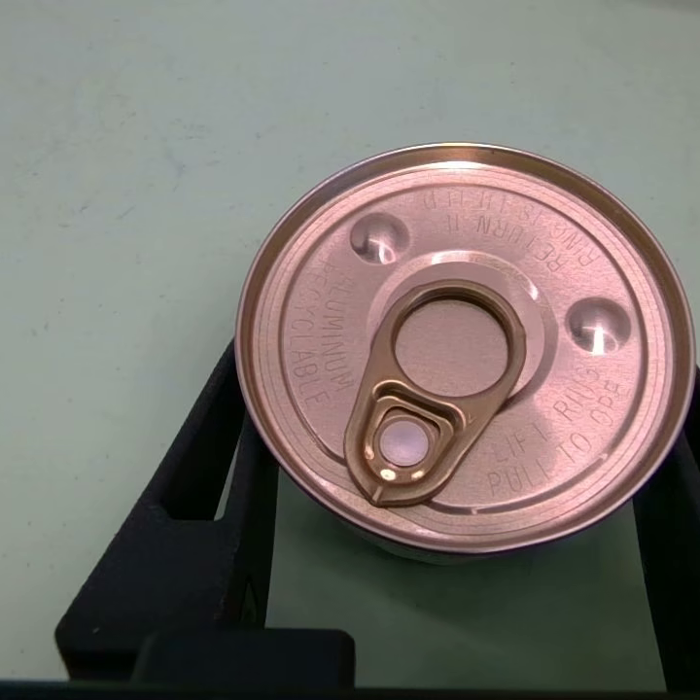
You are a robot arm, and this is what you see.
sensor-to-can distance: 94 millimeters
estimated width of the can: 66 millimeters
